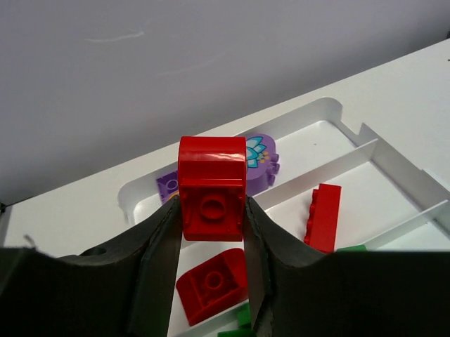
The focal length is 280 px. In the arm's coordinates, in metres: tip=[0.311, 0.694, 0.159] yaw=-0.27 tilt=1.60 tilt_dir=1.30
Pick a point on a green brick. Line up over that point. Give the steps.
Green brick: pixel (244, 319)
Where the gripper would land: (213, 203)
Error right in the picture ≈ 0.004 m
Error up in the picture ≈ -0.036 m
Picture right, in the arm's axes = (cos(yaw), sin(yaw)) = (cos(-0.27), sin(-0.27)) = (0.964, -0.267)
Picture up, in the arm's axes = (-sin(yaw), cos(yaw)) = (0.267, 0.964)
Move = error right * picture right + error up * picture up = 0.004 * (0.964, -0.267) + (-0.036) * (0.267, 0.964) = (-0.006, -0.036) m
Target = tip + move = (0.311, 0.694) + (-0.006, -0.036) = (0.305, 0.658) m
Length of the move = sqrt((-0.006)^2 + (-0.036)^2) = 0.036 m
Lined up already (within 0.02 m)? 0.036 >= 0.02, so no
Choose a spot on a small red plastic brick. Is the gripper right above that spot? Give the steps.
Small red plastic brick: pixel (213, 287)
Where the gripper would land: (213, 203)
Error right in the picture ≈ -0.018 m
Error up in the picture ≈ -0.016 m
Picture right, in the arm's axes = (cos(yaw), sin(yaw)) = (cos(-0.27), sin(-0.27)) = (0.964, -0.267)
Picture up, in the arm's axes = (-sin(yaw), cos(yaw)) = (0.267, 0.964)
Move = error right * picture right + error up * picture up = -0.018 * (0.964, -0.267) + (-0.016) * (0.267, 0.964) = (-0.022, -0.011) m
Target = tip + move = (0.311, 0.694) + (-0.022, -0.011) = (0.289, 0.683) m
Length of the move = sqrt((-0.022)^2 + (-0.011)^2) = 0.025 m
Lined up (within 0.02 m)? 0.025 >= 0.02, so no
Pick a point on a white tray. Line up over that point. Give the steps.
White tray: pixel (396, 207)
Where the gripper would land: (213, 203)
Error right in the picture ≈ 0.146 m
Error up in the picture ≈ 0.058 m
Picture right, in the arm's axes = (cos(yaw), sin(yaw)) = (cos(-0.27), sin(-0.27)) = (0.964, -0.267)
Picture up, in the arm's axes = (-sin(yaw), cos(yaw)) = (0.267, 0.964)
Move = error right * picture right + error up * picture up = 0.146 * (0.964, -0.267) + 0.058 * (0.267, 0.964) = (0.156, 0.017) m
Target = tip + move = (0.311, 0.694) + (0.156, 0.017) = (0.467, 0.711) m
Length of the move = sqrt(0.156^2 + 0.017^2) = 0.157 m
Lined up already (within 0.02 m)? 0.157 >= 0.02, so no
